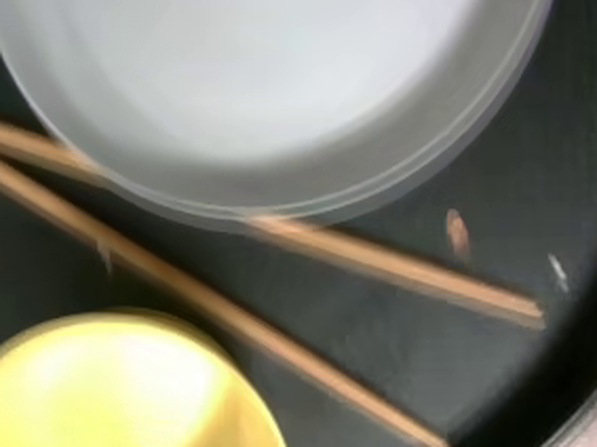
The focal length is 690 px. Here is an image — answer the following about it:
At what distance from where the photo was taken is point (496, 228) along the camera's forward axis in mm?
265

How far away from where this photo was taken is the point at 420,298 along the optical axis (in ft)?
0.881

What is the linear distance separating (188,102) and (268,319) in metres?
0.089

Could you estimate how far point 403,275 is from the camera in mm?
267

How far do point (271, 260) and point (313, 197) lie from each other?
0.029 meters

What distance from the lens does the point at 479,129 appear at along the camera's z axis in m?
0.259

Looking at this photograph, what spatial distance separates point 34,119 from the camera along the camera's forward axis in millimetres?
250

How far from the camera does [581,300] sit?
0.271 meters

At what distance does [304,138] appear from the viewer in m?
0.255

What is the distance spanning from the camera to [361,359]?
0.272m

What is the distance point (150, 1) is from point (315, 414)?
0.558 feet

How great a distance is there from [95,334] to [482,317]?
5.74 inches

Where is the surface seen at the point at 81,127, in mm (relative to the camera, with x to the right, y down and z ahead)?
(-79, -35, 241)

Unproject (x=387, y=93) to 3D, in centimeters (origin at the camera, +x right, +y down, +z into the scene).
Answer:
(3.0, -4.6, 25.4)

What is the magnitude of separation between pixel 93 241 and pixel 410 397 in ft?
0.449

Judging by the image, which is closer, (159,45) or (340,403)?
(159,45)

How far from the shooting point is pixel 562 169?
10.34 inches

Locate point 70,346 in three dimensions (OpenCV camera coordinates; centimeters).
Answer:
(-8.8, 4.8, 25.5)

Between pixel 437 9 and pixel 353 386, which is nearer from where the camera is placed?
pixel 437 9

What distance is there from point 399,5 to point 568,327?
133 millimetres
